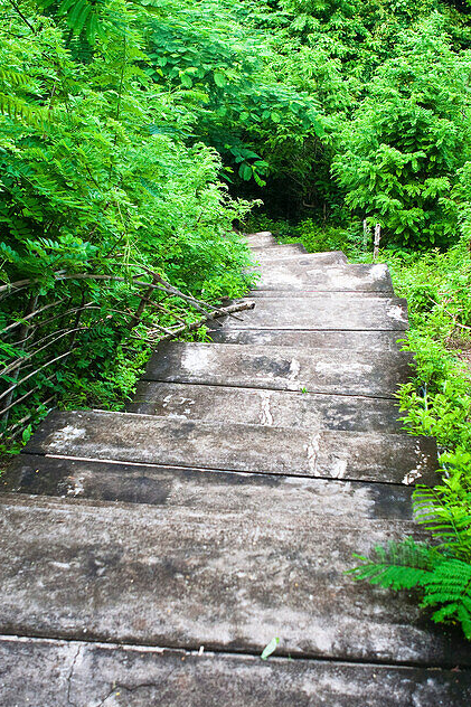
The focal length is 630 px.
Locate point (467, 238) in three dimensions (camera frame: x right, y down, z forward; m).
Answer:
(2.42, -1.20, 6.57)

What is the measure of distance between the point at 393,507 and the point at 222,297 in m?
3.71

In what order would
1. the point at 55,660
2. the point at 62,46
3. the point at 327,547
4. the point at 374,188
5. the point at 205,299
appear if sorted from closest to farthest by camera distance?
the point at 55,660 → the point at 327,547 → the point at 62,46 → the point at 205,299 → the point at 374,188

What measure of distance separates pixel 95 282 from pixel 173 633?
2.21m

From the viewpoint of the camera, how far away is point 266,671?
153cm

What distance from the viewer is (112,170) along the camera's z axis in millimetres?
3434

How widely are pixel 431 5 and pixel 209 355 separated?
515 inches

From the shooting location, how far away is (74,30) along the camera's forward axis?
1486 mm

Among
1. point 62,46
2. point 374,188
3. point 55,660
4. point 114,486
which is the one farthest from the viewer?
point 374,188

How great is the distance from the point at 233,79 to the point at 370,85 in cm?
205

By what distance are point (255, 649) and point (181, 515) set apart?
677 mm

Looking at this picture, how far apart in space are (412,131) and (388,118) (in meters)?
0.36

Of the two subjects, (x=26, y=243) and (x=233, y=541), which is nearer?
(x=233, y=541)

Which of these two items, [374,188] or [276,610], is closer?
[276,610]

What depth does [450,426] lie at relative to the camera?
3.11 m

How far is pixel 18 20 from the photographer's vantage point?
12.0ft

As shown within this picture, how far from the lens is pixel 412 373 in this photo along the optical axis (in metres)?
3.96

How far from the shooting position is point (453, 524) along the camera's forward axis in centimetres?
195

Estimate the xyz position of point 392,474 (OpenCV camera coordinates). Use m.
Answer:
(0.67, 0.52, 2.68)

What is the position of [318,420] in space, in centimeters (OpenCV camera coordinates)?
(44, 36, 336)

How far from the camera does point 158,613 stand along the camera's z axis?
5.54ft

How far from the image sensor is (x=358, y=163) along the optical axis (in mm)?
8495

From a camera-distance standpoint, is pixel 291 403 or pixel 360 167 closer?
pixel 291 403
